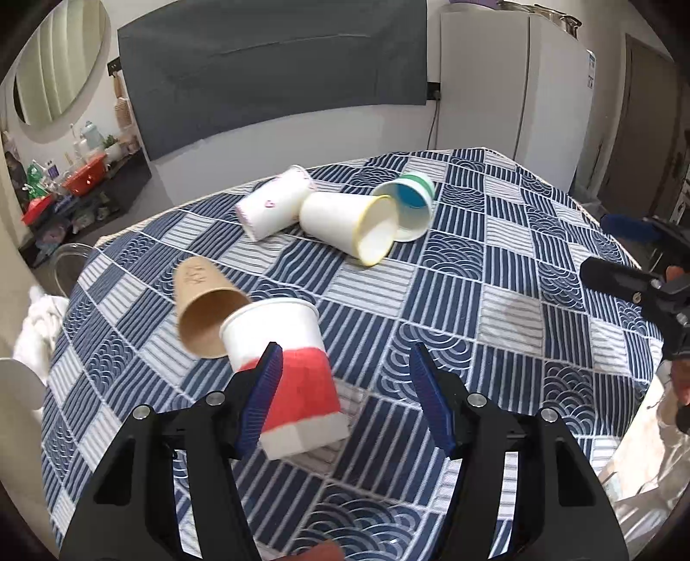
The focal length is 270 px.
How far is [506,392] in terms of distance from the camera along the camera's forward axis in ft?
0.577

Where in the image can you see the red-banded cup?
[287, 380]

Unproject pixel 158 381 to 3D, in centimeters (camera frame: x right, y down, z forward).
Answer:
(-17.5, 9.5, 19.3)

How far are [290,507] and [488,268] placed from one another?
29.9 cm

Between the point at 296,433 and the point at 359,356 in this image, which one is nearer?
the point at 296,433

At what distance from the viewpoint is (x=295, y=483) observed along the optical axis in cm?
14.3

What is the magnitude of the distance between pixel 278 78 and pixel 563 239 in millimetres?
953

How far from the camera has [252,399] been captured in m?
0.077

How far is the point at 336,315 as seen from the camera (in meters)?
0.241

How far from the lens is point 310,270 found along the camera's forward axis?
0.282 m

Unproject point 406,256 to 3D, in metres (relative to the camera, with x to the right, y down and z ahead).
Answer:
(0.070, -0.028, 0.290)

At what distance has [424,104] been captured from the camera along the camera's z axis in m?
0.925

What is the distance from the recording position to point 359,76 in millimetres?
781

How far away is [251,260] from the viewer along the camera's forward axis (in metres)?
0.298

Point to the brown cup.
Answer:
(203, 311)

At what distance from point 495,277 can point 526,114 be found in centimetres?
71.7

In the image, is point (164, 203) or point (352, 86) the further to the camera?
point (164, 203)

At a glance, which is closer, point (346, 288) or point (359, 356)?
point (359, 356)

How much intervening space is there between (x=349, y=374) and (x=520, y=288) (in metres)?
0.209
